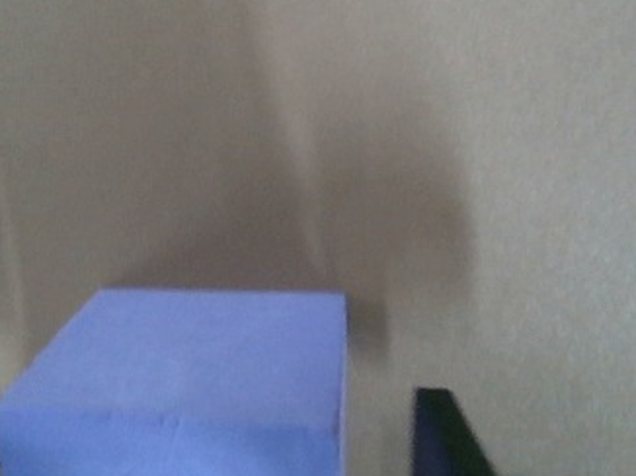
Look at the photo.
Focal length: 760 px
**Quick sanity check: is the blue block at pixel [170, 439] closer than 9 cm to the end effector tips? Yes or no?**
yes

